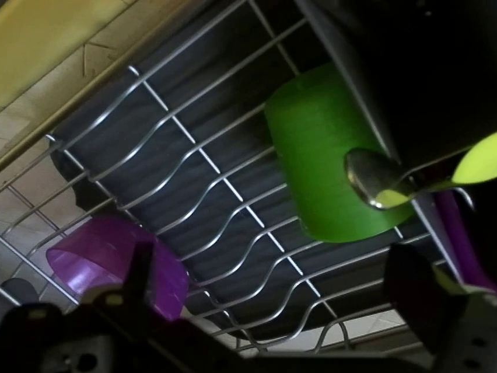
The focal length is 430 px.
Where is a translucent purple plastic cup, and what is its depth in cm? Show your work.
Location: (105, 250)
Edges: (52, 245), (188, 278)
Span in the image = sqrt((188 - 52)^2 + (278 - 245)^2) = 140 px
Actual span ≈ 10.6 cm
Depth = focal length * actual span / span in the image = 430 * 10.6 / 140 = 32.6 cm
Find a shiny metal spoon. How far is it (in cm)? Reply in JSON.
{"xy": [365, 169], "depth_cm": 14.5}
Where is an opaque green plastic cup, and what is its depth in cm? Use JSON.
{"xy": [324, 157], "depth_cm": 22.9}
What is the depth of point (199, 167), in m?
0.328
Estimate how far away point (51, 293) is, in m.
0.412
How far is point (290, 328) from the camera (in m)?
0.407
